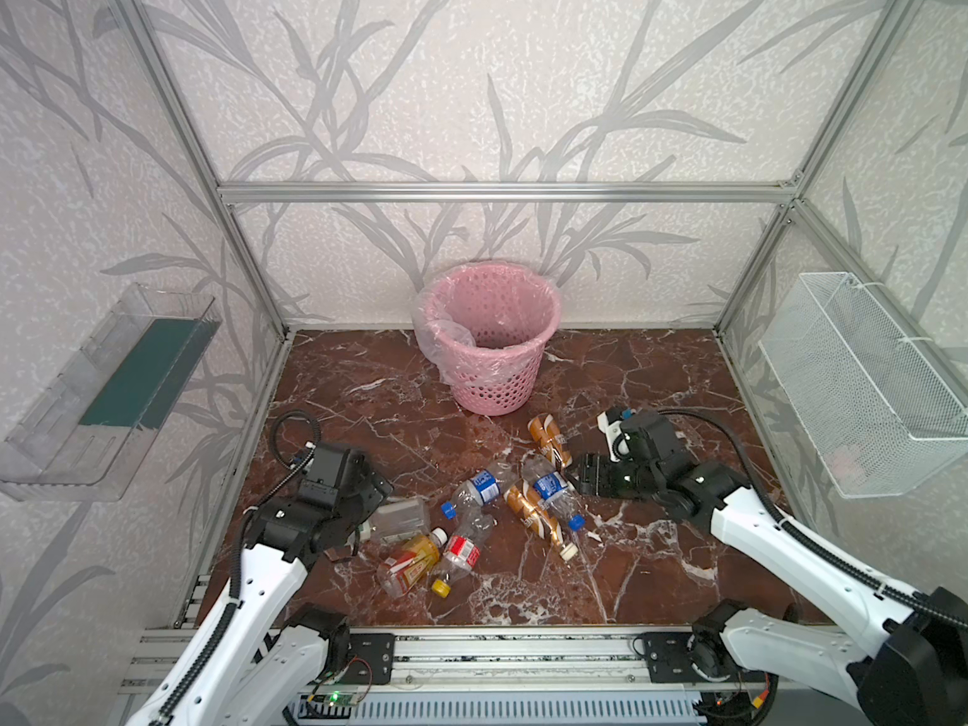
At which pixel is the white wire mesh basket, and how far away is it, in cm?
(855, 414), 81.7 cm
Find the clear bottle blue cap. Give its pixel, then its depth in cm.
(483, 488), 89.0 cm
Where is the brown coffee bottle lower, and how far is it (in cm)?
(519, 496), 87.3 cm
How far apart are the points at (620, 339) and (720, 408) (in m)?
0.29
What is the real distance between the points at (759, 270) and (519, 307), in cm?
58.7
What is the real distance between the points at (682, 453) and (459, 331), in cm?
44.6
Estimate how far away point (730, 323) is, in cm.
124.6
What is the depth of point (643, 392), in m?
1.11
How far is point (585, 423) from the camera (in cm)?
105.5
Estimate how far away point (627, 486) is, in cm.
69.0
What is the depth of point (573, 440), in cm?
102.6
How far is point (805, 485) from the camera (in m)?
0.98
